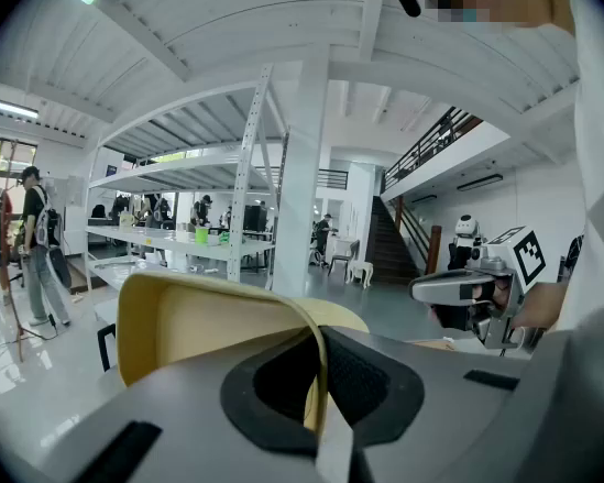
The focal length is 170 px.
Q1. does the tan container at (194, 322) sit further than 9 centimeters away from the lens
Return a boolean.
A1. true

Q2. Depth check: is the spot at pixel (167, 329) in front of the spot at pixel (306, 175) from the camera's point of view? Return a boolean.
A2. true

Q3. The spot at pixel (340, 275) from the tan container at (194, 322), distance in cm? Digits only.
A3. 356.2

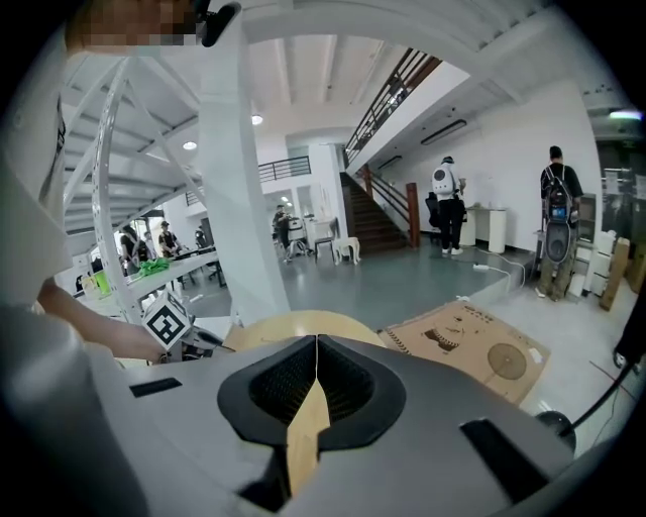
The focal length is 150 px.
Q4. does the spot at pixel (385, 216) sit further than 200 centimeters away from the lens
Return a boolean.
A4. true

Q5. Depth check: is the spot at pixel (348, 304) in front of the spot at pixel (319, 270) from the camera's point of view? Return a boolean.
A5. true

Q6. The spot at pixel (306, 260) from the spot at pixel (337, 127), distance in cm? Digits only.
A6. 540.2

